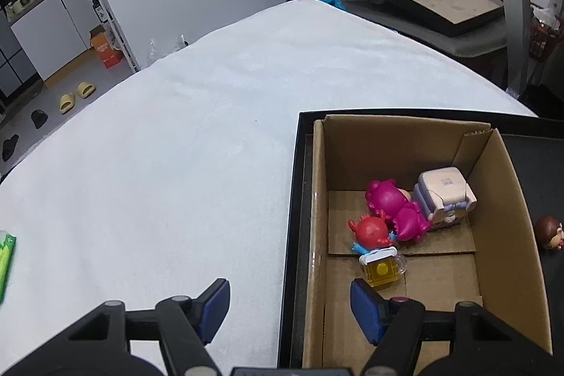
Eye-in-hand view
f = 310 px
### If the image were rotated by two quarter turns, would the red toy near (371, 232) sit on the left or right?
Left

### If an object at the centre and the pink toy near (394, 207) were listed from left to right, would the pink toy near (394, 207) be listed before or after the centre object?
After

